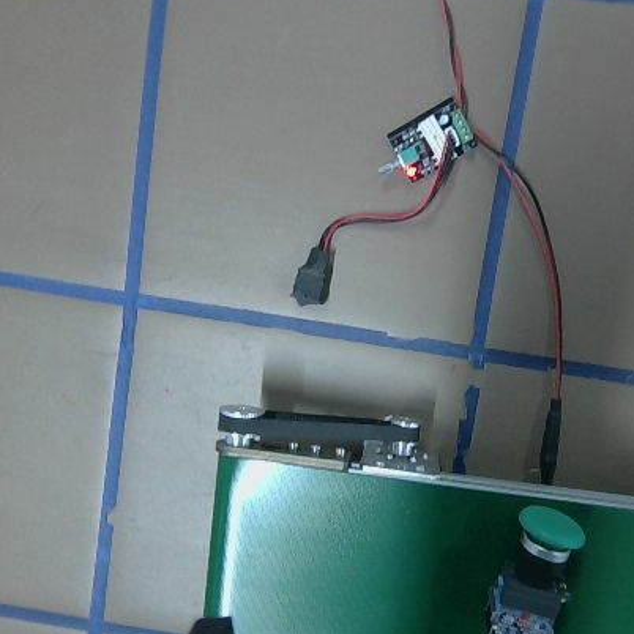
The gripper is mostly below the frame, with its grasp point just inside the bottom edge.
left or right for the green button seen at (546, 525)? right
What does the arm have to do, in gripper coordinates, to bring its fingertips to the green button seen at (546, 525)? 7.1 cm right, 6.1 cm down and 24.8 cm forward
